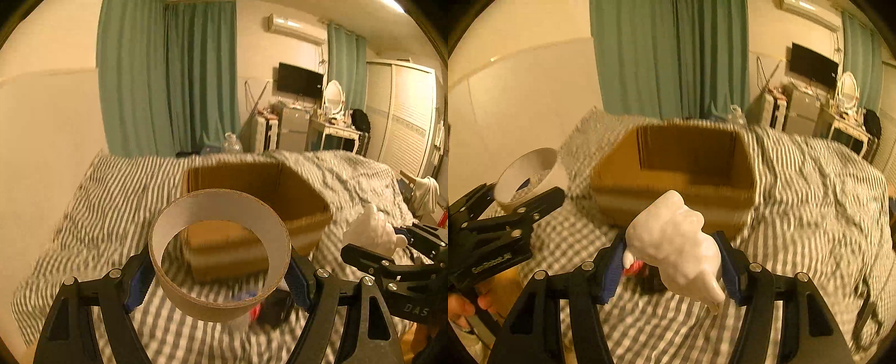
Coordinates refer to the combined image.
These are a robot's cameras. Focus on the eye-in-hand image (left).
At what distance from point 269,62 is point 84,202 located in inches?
100.14

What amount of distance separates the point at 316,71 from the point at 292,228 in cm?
270.3

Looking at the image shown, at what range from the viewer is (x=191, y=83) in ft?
6.868

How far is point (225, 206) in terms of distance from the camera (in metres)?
0.121

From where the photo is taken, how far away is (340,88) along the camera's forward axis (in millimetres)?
1982

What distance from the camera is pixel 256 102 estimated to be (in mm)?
2239

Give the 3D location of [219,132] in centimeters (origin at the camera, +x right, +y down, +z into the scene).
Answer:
(-6.6, -68.4, 234.4)

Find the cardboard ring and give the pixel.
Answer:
(219,253)

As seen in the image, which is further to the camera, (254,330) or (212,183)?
(212,183)

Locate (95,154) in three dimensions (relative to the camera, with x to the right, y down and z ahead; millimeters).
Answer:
(-631, -150, 679)

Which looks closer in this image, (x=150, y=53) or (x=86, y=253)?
(x=86, y=253)

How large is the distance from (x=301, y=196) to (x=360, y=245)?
290 millimetres

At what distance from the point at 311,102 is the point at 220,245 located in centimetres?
270.2

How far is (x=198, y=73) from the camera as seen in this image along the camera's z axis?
2019 mm

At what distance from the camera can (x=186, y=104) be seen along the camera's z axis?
7.315 ft

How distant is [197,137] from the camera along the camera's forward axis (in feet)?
7.968

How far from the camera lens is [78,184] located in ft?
1.779

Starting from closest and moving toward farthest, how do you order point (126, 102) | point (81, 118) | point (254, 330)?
point (254, 330) < point (81, 118) < point (126, 102)

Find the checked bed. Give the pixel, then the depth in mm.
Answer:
[118, 196], 512 mm
